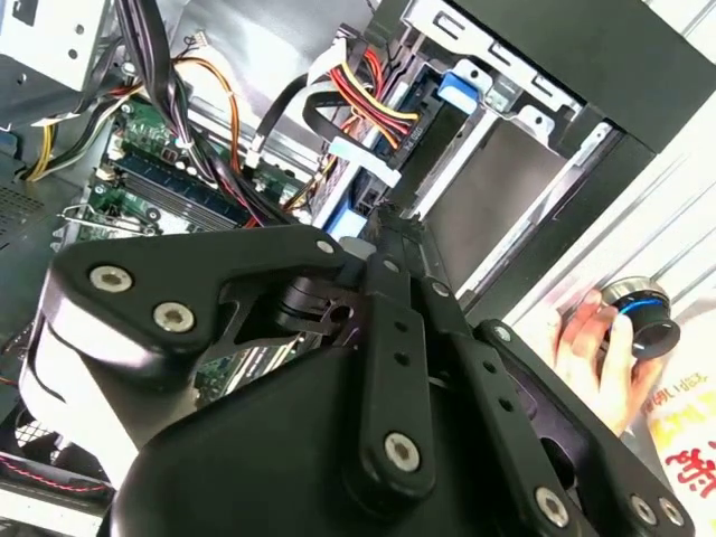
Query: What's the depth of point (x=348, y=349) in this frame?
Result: 0.090 m from the camera.
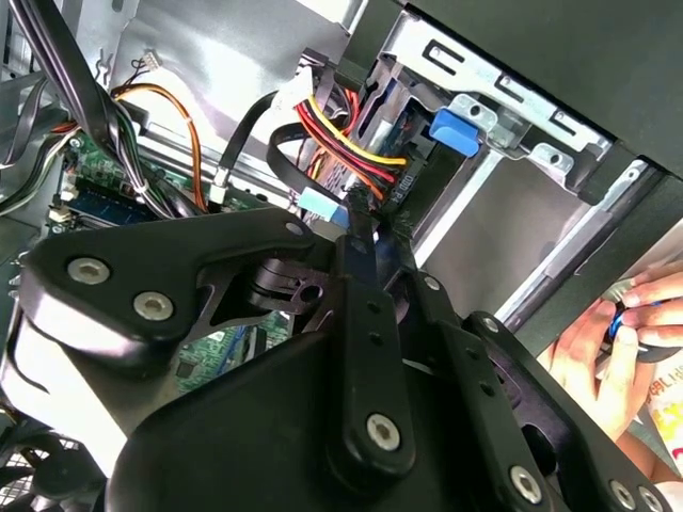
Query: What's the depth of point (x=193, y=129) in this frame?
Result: 0.268 m from the camera.
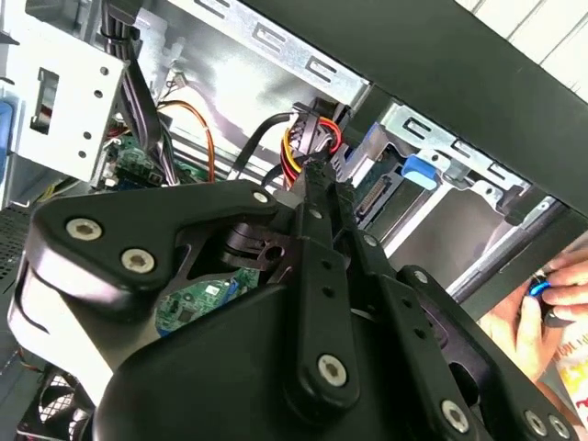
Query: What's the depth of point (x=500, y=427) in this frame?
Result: 0.080 m from the camera.
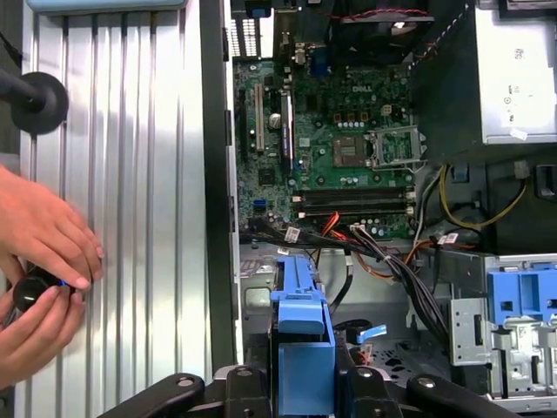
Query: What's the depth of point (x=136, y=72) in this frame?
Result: 0.472 m from the camera.
